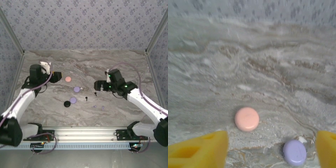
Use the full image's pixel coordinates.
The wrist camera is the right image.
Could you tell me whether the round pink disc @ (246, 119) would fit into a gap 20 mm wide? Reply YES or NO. NO
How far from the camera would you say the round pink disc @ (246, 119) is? 27.9 cm
